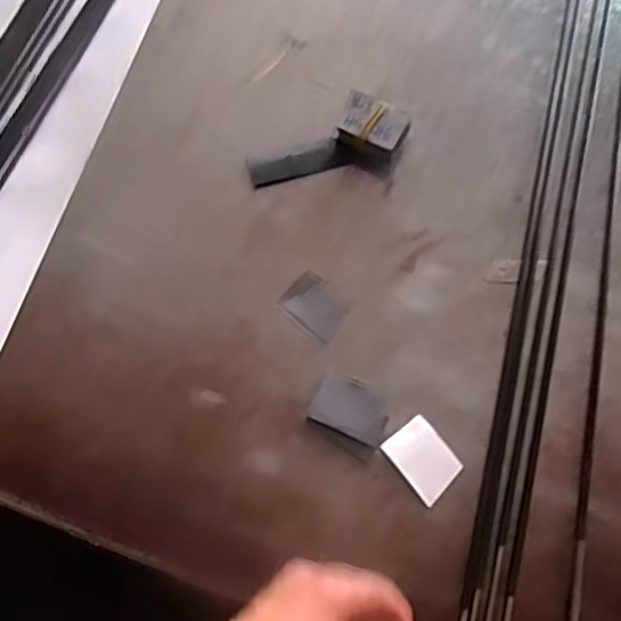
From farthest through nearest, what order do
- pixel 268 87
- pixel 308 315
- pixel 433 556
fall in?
pixel 268 87 → pixel 308 315 → pixel 433 556

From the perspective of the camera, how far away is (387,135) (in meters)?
0.58

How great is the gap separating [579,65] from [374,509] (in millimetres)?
425

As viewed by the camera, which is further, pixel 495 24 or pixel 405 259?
pixel 495 24

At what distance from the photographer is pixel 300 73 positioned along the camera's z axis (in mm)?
633

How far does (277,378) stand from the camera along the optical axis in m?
0.54

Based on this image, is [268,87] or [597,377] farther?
[268,87]

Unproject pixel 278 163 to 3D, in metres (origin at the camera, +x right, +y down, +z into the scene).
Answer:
(-0.027, -0.125, 0.598)

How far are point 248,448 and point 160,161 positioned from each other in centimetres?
26.1

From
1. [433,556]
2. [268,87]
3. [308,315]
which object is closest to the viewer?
[433,556]

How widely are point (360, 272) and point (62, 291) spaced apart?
243 mm

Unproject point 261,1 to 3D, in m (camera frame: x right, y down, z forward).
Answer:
(-0.046, -0.287, 0.658)

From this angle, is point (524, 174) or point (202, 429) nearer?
point (202, 429)

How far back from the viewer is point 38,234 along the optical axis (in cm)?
58.2

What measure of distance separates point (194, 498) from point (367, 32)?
435 millimetres

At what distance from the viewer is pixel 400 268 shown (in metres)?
0.57

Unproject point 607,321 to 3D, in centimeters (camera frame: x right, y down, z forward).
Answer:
(23.0, 0.9, 54.8)

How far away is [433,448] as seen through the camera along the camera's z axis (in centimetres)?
51.8

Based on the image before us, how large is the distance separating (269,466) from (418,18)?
422 mm

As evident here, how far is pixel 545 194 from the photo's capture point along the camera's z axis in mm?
590

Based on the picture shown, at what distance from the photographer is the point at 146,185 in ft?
1.97

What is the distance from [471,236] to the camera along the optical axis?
1.900 feet

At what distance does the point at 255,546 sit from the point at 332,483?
72mm
